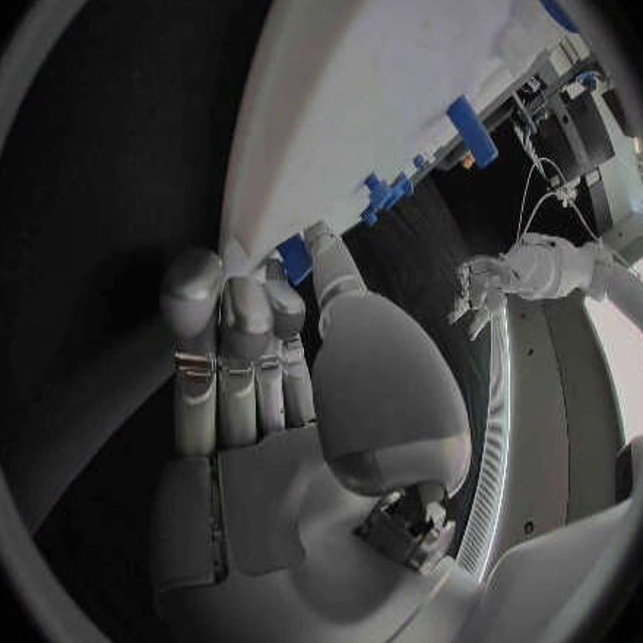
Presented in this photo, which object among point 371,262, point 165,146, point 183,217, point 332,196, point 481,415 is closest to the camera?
point 165,146

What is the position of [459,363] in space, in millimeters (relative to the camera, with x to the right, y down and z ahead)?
(1087, 271, 1324)

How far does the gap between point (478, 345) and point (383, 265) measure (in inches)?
54.55

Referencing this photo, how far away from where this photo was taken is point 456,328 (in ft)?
4.64

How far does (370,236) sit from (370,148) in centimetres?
115.1

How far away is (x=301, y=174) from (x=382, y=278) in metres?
1.09

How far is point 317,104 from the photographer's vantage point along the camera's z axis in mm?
30

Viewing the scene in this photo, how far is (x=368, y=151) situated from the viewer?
67 mm

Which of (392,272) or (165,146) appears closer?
(165,146)

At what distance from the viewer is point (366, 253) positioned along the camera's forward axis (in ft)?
3.47

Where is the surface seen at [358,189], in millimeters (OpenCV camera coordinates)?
(24, -66, 111)

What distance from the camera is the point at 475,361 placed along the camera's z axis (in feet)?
4.91

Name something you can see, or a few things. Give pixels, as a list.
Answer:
- similar light strip (501, 399)

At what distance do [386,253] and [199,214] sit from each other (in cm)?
122.4

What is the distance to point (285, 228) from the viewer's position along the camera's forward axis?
0.251ft

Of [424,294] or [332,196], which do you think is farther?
[424,294]

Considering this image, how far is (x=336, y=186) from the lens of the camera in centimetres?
7.8

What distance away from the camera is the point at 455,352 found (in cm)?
131.4
